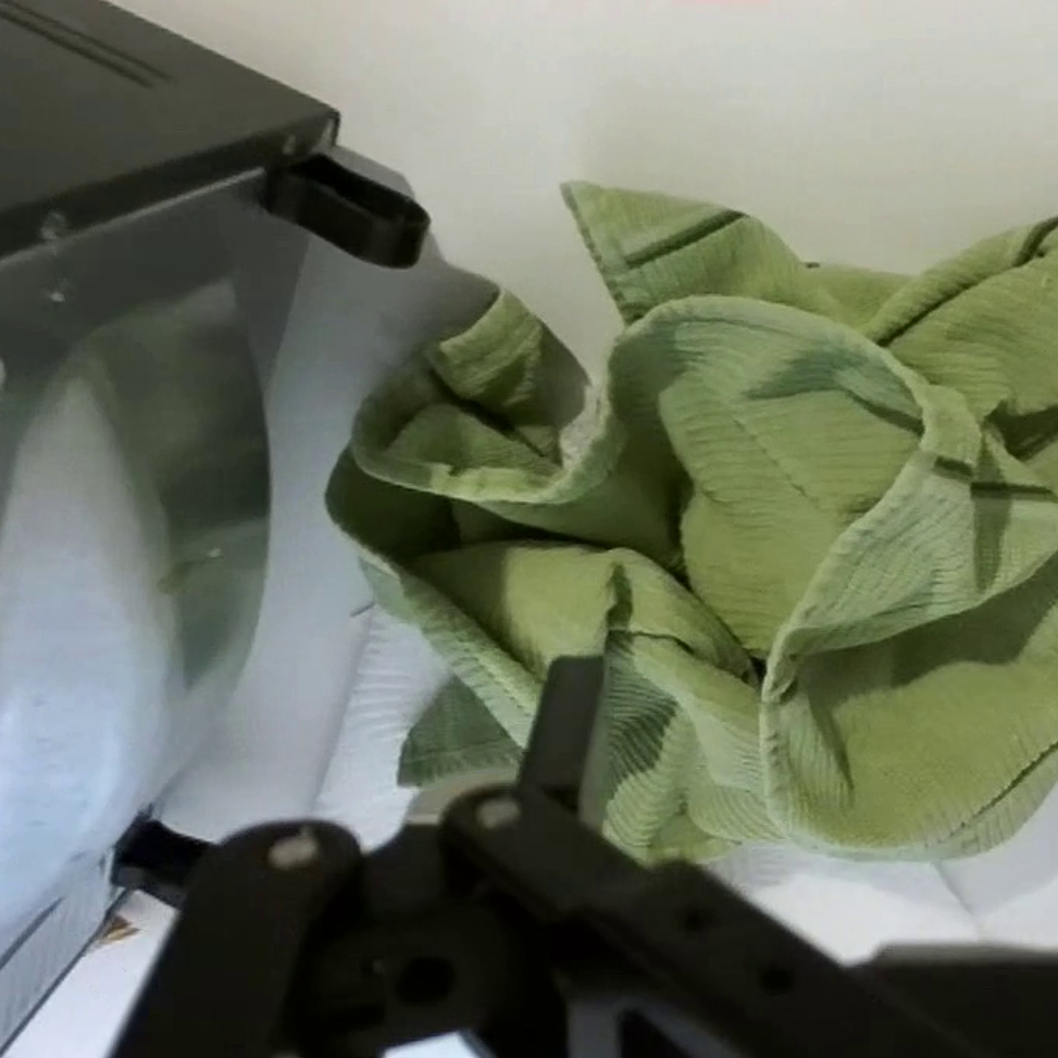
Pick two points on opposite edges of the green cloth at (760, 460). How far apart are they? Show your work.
Physical span ~ 21.1 cm
Opposite edges: (749, 841), (768, 229)
Apparent span = sqrt((768 - 749)**2 + (841 - 229)**2) = 612 px
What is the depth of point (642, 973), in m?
0.086
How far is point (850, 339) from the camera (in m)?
0.300
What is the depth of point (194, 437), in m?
0.312
